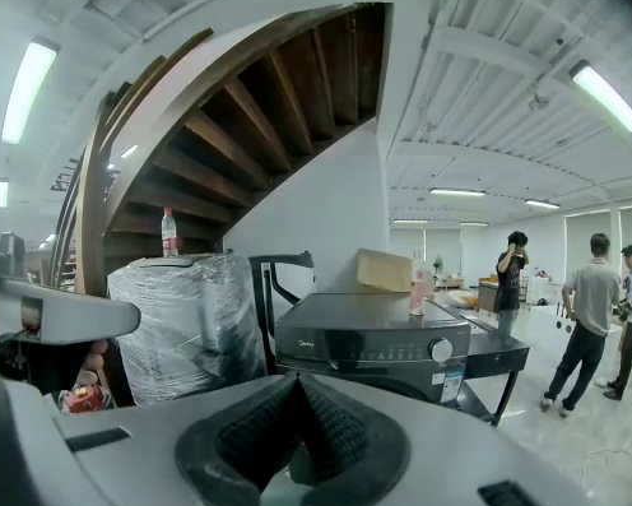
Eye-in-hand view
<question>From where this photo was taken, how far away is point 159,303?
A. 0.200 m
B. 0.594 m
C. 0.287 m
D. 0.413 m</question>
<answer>B.</answer>
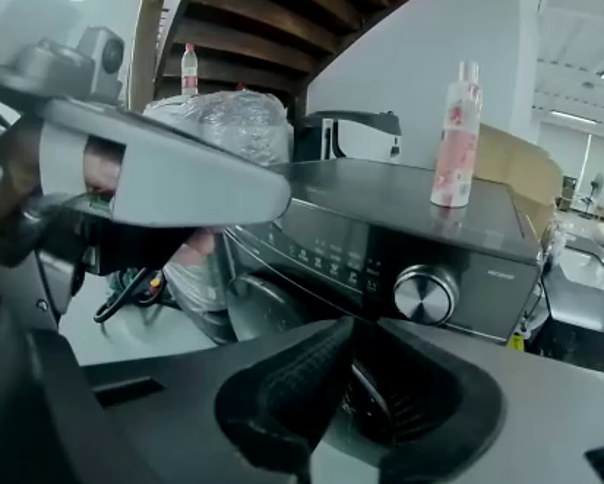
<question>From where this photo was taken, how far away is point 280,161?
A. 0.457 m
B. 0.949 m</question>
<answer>B.</answer>
